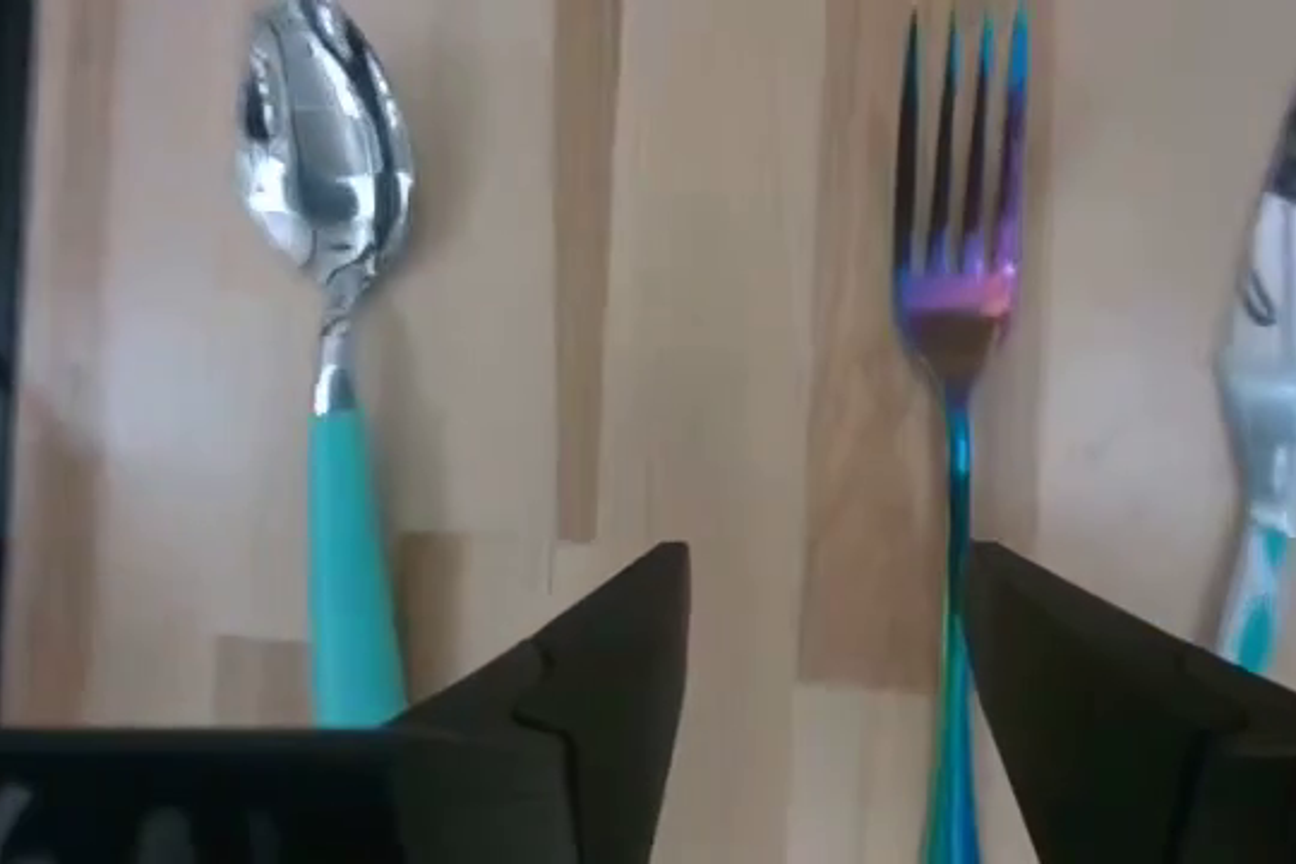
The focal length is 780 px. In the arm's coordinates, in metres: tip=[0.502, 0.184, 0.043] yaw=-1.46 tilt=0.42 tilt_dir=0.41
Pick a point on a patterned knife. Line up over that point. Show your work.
Patterned knife: at (1290, 361)
Going straight down, the gripper lands at: (835, 539)
Gap right in the picture ~ 0.087 m
Gap up in the picture ~ 0.036 m
Picture right, in the arm's axes = (cos(yaw), sin(yaw)) = (cos(-1.46), sin(-1.46)) = (0.111, -0.994)
Picture up, in the arm's axes = (-sin(yaw), cos(yaw)) = (0.994, 0.111)
Move = gap right * picture right + gap up * picture up = 0.087 * (0.111, -0.994) + 0.036 * (0.994, 0.111) = (0.045, -0.082) m
New position = tip + move = (0.502, 0.184) + (0.045, -0.082) = (0.547, 0.102) m
Distance to move = sqrt(0.045**2 + (-0.082)**2) = 0.094 m
Lined up before moving (within 0.02 m)? 0.094 >= 0.02, so no
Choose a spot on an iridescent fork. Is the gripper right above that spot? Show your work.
Iridescent fork: at (956, 313)
Going straight down, the gripper lands at: (835, 539)
Gap right in the picture ~ 0.024 m
Gap up in the picture ~ 0.046 m
Picture right, in the arm's axes = (cos(yaw), sin(yaw)) = (cos(-1.46), sin(-1.46)) = (0.111, -0.994)
Picture up, in the arm's axes = (-sin(yaw), cos(yaw)) = (0.994, 0.111)
Move = gap right * picture right + gap up * picture up = 0.024 * (0.111, -0.994) + 0.046 * (0.994, 0.111) = (0.048, -0.019) m
New position = tip + move = (0.502, 0.184) + (0.048, -0.019) = (0.550, 0.165) m
Distance to move = sqrt(0.048**2 + (-0.019)**2) = 0.052 m
Lined up (within 0.02 m)? 0.052 >= 0.02, so no
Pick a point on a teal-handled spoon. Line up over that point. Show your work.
Teal-handled spoon: at (342, 433)
Going straight down, the gripper lands at: (835, 539)
Gap right in the picture ~ -0.101 m
Gap up in the picture ~ 0.021 m
Picture right, in the arm's axes = (cos(yaw), sin(yaw)) = (cos(-1.46), sin(-1.46)) = (0.111, -0.994)
Picture up, in the arm's axes = (-sin(yaw), cos(yaw)) = (0.994, 0.111)
Move = gap right * picture right + gap up * picture up = -0.101 * (0.111, -0.994) + 0.021 * (0.994, 0.111) = (0.010, 0.103) m
New position = tip + move = (0.502, 0.184) + (0.010, 0.103) = (0.512, 0.287) m
Distance to move = sqrt(0.010**2 + 0.103**2) = 0.103 m
Lined up before moving (within 0.02 m)? 0.103 >= 0.02, so no
